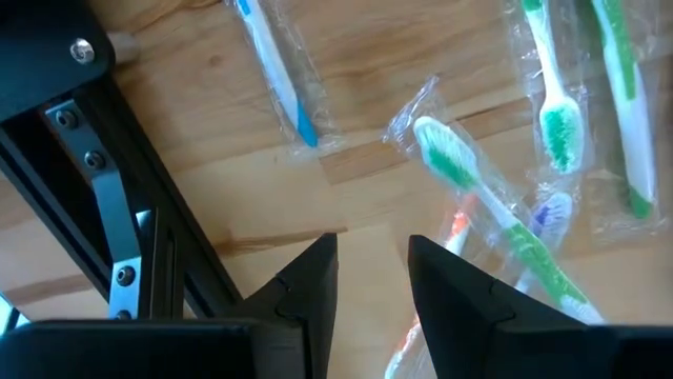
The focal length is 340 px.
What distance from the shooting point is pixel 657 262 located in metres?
0.167

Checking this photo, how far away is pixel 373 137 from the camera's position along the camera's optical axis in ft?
0.521

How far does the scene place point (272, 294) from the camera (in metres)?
0.065

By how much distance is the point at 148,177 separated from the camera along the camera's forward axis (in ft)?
0.560

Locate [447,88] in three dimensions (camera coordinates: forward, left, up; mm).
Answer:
(144, -46, 44)

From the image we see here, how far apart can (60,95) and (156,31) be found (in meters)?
0.049

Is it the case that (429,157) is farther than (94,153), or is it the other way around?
(94,153)

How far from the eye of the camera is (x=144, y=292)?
0.500 feet

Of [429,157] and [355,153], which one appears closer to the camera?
[429,157]

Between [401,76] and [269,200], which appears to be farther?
[269,200]

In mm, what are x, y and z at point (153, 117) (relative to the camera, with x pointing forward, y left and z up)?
(169, 93, 38)

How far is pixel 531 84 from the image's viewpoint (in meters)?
0.136

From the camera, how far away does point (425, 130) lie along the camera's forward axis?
11.8 centimetres

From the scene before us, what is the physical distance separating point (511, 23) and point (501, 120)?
0.124ft

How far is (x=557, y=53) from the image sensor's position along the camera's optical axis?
0.420 ft

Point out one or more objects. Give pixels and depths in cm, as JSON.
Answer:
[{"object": "green-and-white wrapped toothbrush", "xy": [494, 215], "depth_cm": 15.4}]
